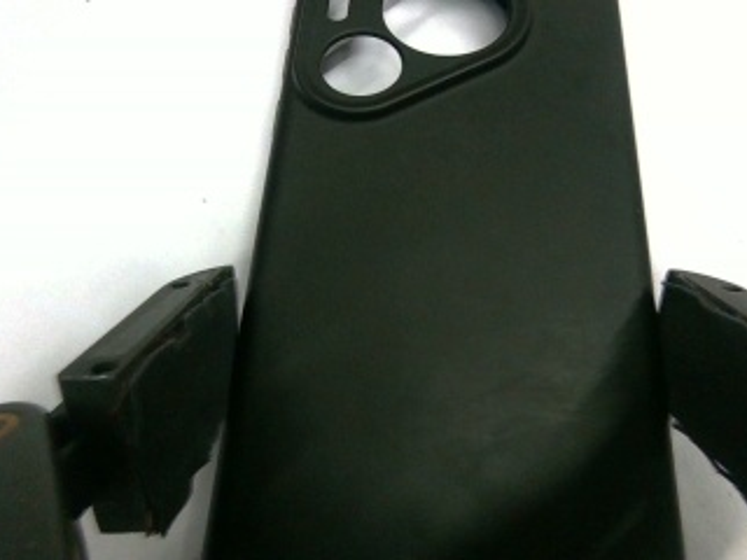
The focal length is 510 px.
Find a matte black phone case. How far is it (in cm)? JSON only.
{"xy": [449, 418], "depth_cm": 8.1}
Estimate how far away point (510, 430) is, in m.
0.081
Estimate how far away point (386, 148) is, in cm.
9.7
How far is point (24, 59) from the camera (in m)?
0.124
